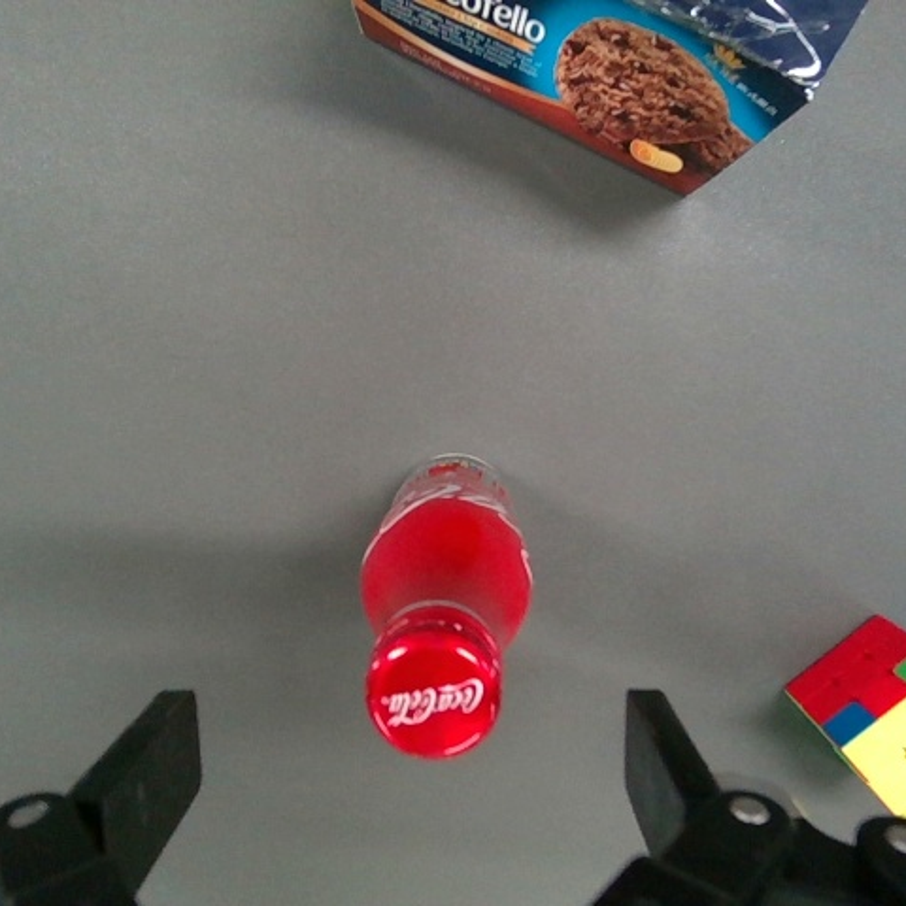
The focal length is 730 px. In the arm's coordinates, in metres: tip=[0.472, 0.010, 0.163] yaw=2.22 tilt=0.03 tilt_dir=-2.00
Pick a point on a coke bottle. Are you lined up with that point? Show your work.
Coke bottle: pixel (448, 580)
Spot straight below the gripper: (405, 703)
Error right in the picture ≈ 0.010 m
Error up in the picture ≈ 0.021 m
Picture right, in the arm's axes = (cos(yaw), sin(yaw)) = (cos(2.22), sin(2.22)) = (-0.605, 0.797)
Picture up, in the arm's axes = (-sin(yaw), cos(yaw)) = (-0.797, -0.605)
Move = error right · picture right + error up · picture up = 0.010 · (-0.605, 0.797) + 0.021 · (-0.797, -0.605) = (-0.023, -0.005) m
Goal = tip + move = (0.472, 0.010) + (-0.023, -0.005) = (0.449, 0.005) m
Length of the move = √((-0.023)² + (-0.005)²) = 0.024 m
Lined up (within 0.02 m)? 0.024 ≥ 0.02, so no
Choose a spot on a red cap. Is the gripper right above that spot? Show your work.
Red cap: pixel (435, 661)
Spot straight below the gripper: (405, 703)
Error right in the picture ≈ 0.008 m
Error up in the picture ≈ 0.014 m
Picture right, in the arm's axes = (cos(yaw), sin(yaw)) = (cos(2.22), sin(2.22)) = (-0.605, 0.797)
Picture up, in the arm's axes = (-sin(yaw), cos(yaw)) = (-0.797, -0.605)
Move = error right · picture right + error up · picture up = 0.008 · (-0.605, 0.797) + 0.014 · (-0.797, -0.605) = (-0.016, -0.002) m
Goal = tip + move = (0.472, 0.010) + (-0.016, -0.002) = (0.456, 0.008) m
Length of the move = √((-0.016)² + (-0.002)²) = 0.016 m
Lined up (within 0.02 m)? 0.016 < 0.02, so yes
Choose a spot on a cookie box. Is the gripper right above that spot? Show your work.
Cookie box: pixel (671, 85)
Spot straight below the gripper: (405, 703)
Error right in the picture ≈ 0.082 m
Error up in the picture ≈ 0.161 m
Picture right, in the arm's axes = (cos(yaw), sin(yaw)) = (cos(2.22), sin(2.22)) = (-0.605, 0.797)
Picture up, in the arm's axes = (-sin(yaw), cos(yaw)) = (-0.797, -0.605)
Move = error right · picture right + error up · picture up = 0.082 · (-0.605, 0.797) + 0.161 · (-0.797, -0.605) = (-0.178, -0.032) m
Goal = tip + move = (0.472, 0.010) + (-0.178, -0.032) = (0.294, -0.022) m
Length of the move = √((-0.178)² + (-0.032)²) = 0.181 m
Lined up (within 0.02 m)? 0.181 ≥ 0.02, so no
